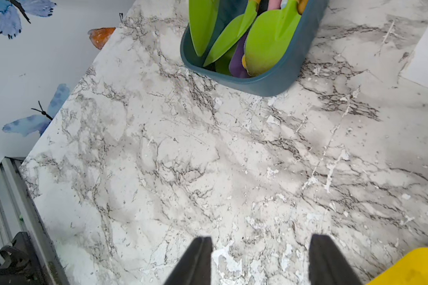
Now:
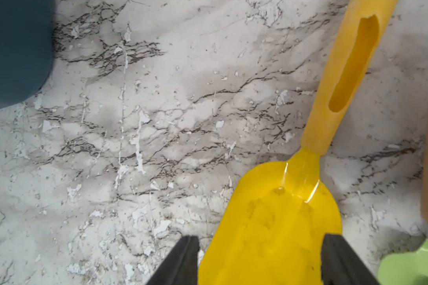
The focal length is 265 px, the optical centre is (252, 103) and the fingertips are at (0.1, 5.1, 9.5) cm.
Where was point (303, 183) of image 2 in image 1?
out of view
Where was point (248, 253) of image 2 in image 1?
out of view
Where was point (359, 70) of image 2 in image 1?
out of view
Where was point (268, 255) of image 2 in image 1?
out of view
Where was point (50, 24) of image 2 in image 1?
[304, 58]
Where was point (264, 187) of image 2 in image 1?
[427, 266]
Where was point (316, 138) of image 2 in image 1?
out of view
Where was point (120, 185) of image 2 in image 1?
[306, 189]
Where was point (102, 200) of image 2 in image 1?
[289, 190]
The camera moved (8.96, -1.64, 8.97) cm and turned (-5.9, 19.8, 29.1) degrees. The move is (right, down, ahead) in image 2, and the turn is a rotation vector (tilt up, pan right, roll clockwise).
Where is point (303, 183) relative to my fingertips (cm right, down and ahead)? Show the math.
In image 1: out of view, so can't triangulate
Estimated depth: about 16.3 cm
Right of the camera: about 3.1 cm
Down from the camera: about 4.6 cm
Offset = (right, down, depth) - fingertips = (3.1, 4.6, 16.3) - (0.1, 5.1, 9.5) = (3.0, -0.5, 6.8) cm
Between the fingers? no
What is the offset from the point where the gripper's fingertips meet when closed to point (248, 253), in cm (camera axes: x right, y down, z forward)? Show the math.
In image 1: out of view, so can't triangulate
Estimated depth: about 14.8 cm
Right of the camera: about -0.2 cm
Down from the camera: about 7.9 cm
Offset = (right, down, depth) - fingertips = (-0.2, 7.9, 14.8) - (0.1, 5.1, 9.5) = (-0.3, 2.8, 5.3) cm
Between the fingers? no
